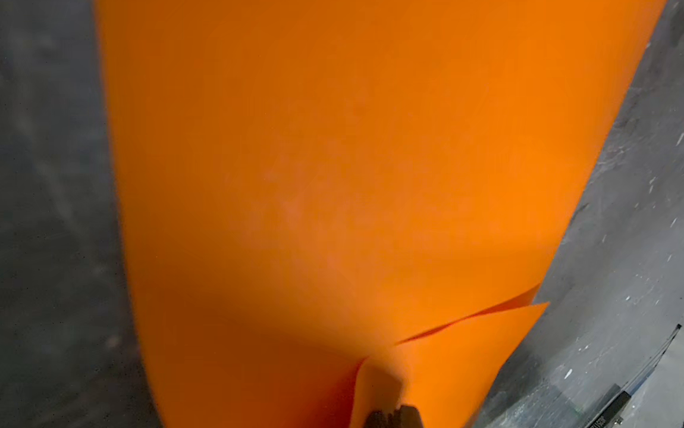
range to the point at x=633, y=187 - 0.131 metres.
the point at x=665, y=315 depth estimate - 0.383 metres.
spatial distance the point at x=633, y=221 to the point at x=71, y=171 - 0.181 metres.
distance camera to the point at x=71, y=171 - 0.039 metres.
